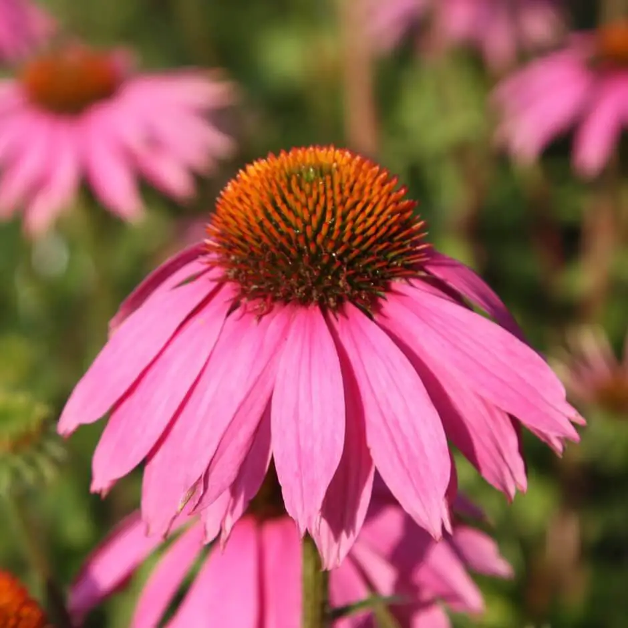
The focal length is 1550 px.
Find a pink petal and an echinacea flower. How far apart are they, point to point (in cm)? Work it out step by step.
Pink petal: pixel (346, 480), depth ≈ 23.5 cm
Echinacea flower: pixel (315, 359), depth ≈ 23.5 cm
Offset across the image ≈ 1.9 cm
Depth offset = 23.5 - 23.5 = 0.0 cm
Straight-line distance = √(offset across the image² + depth offset²) = √(1.9² + 0.0²) = 1.9 cm
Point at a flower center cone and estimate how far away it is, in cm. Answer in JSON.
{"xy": [315, 229], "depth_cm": 25.8}
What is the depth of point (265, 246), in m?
0.257
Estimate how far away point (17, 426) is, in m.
0.294
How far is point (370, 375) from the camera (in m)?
0.235
